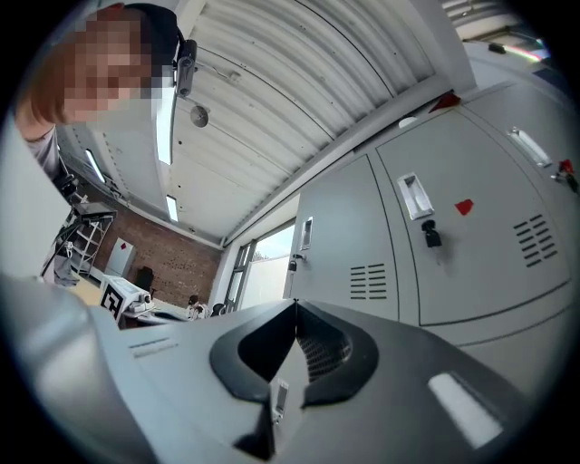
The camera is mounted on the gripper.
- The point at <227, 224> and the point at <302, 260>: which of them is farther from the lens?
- the point at <227, 224>
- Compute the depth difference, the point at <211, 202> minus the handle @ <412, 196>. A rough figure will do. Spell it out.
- eight feet
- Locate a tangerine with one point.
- tangerine not visible
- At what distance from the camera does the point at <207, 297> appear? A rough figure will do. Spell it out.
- twelve feet
